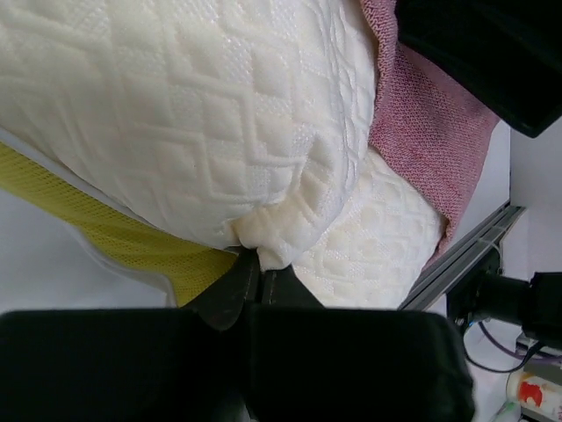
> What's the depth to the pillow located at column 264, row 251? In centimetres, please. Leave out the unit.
11.1
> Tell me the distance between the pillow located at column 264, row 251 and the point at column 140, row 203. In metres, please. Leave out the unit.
0.042
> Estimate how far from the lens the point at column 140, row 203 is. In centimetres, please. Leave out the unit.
10.8
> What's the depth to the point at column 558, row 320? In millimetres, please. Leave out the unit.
404
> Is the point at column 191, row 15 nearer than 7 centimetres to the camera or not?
No
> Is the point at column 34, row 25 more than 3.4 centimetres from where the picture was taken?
Yes
